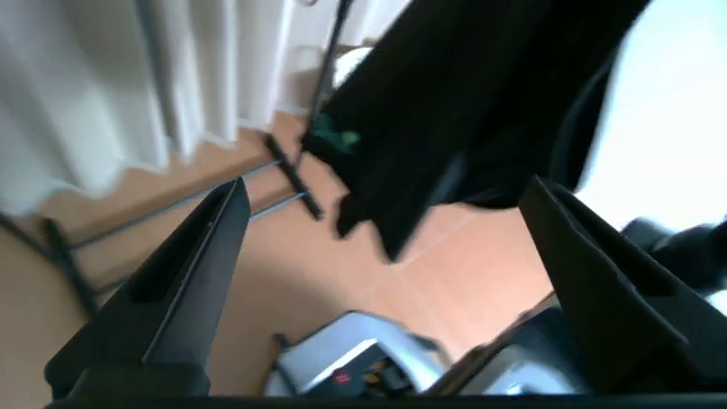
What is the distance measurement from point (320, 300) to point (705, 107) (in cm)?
144.5

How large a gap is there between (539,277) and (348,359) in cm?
100.8

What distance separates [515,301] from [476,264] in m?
0.213

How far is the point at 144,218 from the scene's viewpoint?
1.199 m

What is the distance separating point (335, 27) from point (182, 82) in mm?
495

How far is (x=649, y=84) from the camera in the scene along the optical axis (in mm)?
1289

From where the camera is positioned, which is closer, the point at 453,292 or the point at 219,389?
the point at 219,389

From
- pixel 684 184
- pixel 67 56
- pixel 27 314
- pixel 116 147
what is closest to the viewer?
pixel 67 56

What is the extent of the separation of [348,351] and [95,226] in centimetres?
87.4

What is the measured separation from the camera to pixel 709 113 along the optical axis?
4.047 ft

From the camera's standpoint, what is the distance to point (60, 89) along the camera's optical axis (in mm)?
856

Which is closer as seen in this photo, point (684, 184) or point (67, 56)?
point (67, 56)

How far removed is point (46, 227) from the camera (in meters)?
1.085

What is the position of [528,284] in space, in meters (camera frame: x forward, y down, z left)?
(1.556, 0.338, -0.705)

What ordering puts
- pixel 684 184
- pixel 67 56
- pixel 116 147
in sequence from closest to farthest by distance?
pixel 67 56 → pixel 116 147 → pixel 684 184

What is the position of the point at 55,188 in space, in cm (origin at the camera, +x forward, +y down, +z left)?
(115.3, -5.1, 96.2)

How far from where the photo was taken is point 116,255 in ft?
3.713

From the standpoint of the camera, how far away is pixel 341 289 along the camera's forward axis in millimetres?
1305

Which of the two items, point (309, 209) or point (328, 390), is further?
point (309, 209)

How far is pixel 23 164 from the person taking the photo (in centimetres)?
100.5

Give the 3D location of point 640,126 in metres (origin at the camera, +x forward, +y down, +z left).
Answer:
(1.379, -0.291, -1.045)

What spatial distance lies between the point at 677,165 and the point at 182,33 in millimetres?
1713

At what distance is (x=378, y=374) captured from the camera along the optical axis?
108.7 cm
